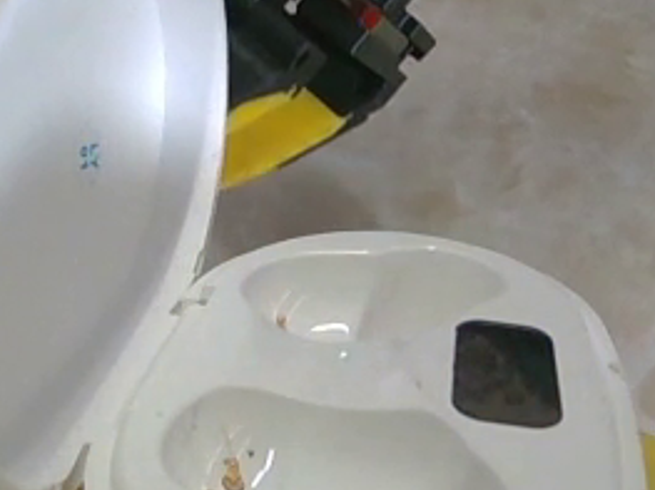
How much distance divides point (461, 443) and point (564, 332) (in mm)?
20

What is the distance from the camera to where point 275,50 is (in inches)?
10.43

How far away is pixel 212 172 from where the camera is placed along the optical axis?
10.2 cm

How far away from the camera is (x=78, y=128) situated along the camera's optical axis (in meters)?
0.077

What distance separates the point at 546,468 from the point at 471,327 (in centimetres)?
1.9

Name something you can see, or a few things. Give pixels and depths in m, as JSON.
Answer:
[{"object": "lid", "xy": [3, 202], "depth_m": 0.064}]

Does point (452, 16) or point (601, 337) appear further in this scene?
point (452, 16)

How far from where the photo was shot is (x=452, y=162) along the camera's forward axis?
0.437 meters

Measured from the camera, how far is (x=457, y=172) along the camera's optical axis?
432 millimetres

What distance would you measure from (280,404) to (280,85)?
20.3 centimetres

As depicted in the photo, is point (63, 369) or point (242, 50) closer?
point (63, 369)

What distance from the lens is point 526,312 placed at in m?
0.089

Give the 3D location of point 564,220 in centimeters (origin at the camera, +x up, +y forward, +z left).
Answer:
(1.1, 41.2, -10.0)

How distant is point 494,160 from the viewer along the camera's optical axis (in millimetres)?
440

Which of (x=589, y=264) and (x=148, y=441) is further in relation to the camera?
(x=589, y=264)

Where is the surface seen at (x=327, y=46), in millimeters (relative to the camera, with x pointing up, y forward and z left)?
(59, 288, 0)

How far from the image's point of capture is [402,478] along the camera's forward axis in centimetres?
7.1

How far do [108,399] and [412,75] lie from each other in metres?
0.427
